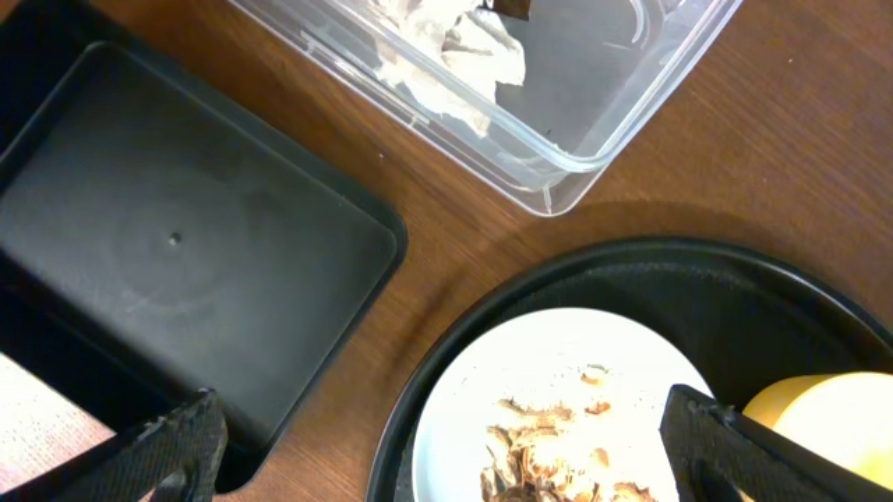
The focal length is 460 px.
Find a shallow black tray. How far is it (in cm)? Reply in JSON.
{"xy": [203, 253], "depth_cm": 28.9}
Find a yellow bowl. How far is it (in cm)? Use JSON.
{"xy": [826, 410], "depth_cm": 25.6}
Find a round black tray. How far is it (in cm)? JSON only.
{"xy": [761, 325], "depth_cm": 28.9}
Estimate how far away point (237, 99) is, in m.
0.30
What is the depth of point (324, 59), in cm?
30.0
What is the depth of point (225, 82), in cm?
30.1
